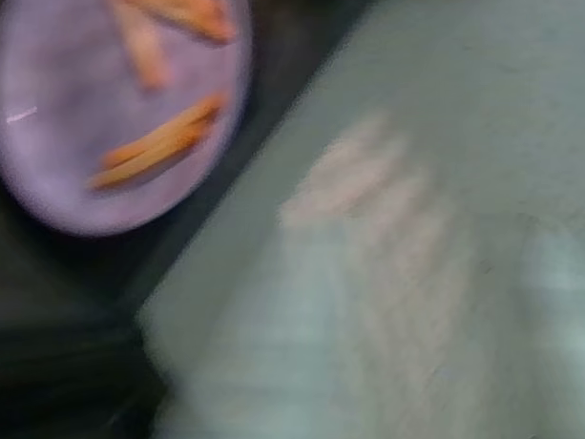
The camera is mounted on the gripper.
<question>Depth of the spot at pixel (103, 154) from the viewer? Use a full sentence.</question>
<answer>Relative to the camera, the spot at pixel (103, 154) sits at a depth of 0.428 meters.</answer>
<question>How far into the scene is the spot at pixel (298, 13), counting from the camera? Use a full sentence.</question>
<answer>The picture puts the spot at pixel (298, 13) at a depth of 0.384 meters.</answer>
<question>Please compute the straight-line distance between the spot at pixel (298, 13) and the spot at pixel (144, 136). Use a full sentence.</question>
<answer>Taking depth into account, the spot at pixel (298, 13) and the spot at pixel (144, 136) are 0.127 meters apart.</answer>
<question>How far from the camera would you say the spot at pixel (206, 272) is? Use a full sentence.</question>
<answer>From where the picture was taken, the spot at pixel (206, 272) is about 0.444 meters away.</answer>
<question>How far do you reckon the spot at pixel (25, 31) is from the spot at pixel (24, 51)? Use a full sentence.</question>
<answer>Taking depth into account, the spot at pixel (25, 31) and the spot at pixel (24, 51) are 0.013 meters apart.</answer>
